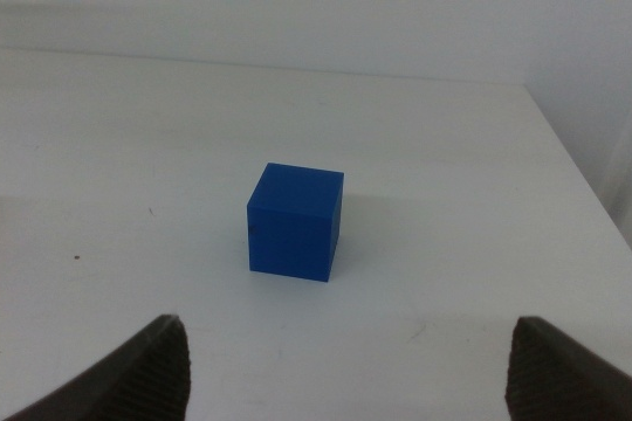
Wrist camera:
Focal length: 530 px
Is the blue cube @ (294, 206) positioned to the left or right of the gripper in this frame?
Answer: left
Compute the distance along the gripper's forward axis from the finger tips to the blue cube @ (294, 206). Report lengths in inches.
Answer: around 7.2 inches
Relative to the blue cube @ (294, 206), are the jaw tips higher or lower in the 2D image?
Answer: lower
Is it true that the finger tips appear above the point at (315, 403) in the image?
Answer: yes
